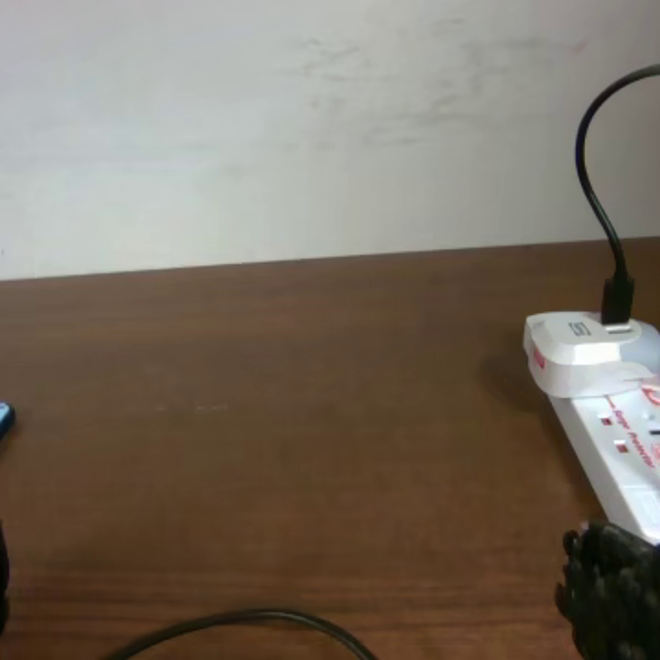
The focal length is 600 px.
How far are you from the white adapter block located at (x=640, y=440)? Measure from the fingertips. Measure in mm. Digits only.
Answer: 285
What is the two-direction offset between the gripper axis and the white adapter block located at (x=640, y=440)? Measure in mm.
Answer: right 181 / down 113
